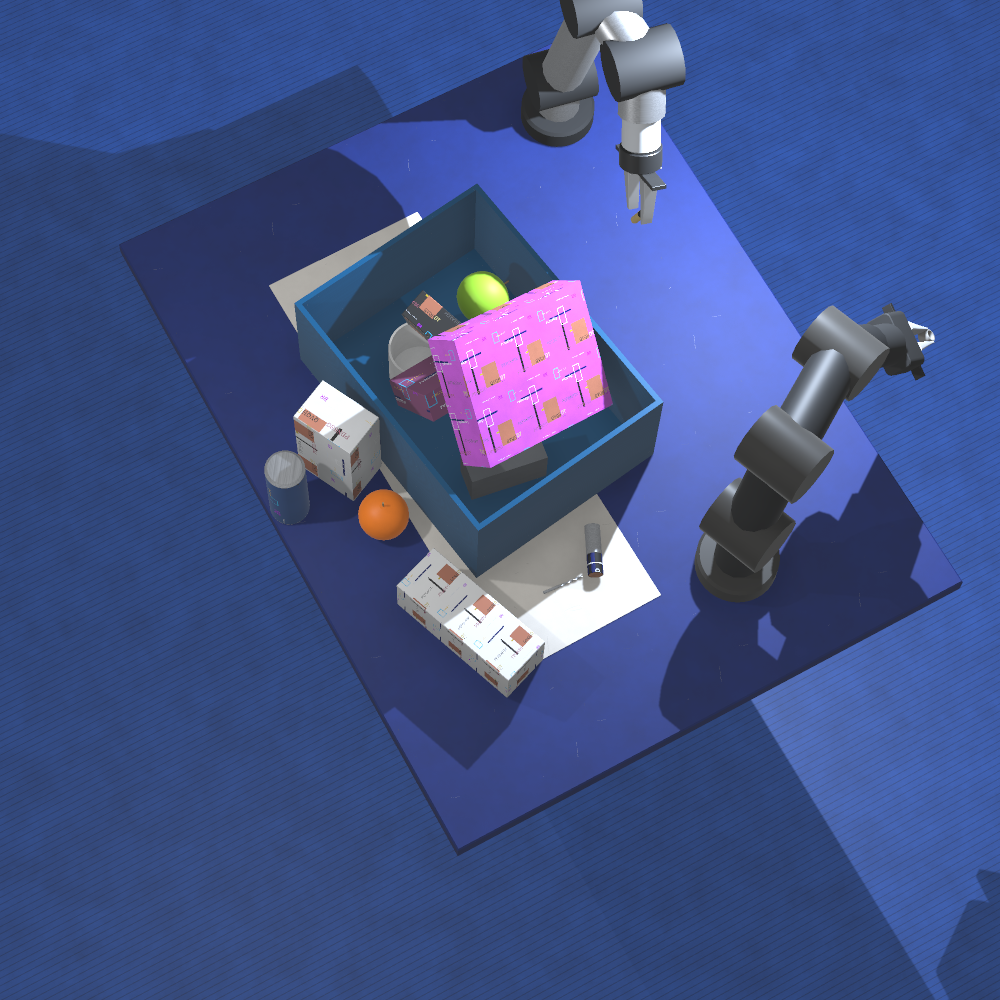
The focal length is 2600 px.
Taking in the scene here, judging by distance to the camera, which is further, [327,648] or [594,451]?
[327,648]

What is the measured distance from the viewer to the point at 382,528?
3418mm

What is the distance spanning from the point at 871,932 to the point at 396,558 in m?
1.230

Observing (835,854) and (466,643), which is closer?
(466,643)

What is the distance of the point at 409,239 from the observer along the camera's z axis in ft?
11.365

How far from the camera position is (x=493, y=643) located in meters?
3.340

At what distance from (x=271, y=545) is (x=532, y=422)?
3.955 feet

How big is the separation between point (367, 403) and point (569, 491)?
288mm

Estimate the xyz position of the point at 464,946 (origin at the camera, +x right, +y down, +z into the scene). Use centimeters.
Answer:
(-5.7, 71.9, 419.4)

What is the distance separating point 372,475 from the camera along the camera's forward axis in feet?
11.458

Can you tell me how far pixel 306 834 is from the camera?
4.258m

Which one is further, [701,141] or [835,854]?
[701,141]

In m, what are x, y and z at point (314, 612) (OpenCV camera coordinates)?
(-0.314, 0.190, 4.404)

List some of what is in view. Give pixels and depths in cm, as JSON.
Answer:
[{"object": "box", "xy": [470, 622], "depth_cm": 335.0}]

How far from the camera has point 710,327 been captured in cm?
359.7

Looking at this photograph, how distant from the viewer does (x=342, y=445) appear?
3.340 meters

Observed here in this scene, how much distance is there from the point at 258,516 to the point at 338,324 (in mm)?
990

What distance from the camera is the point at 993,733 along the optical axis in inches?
171.26
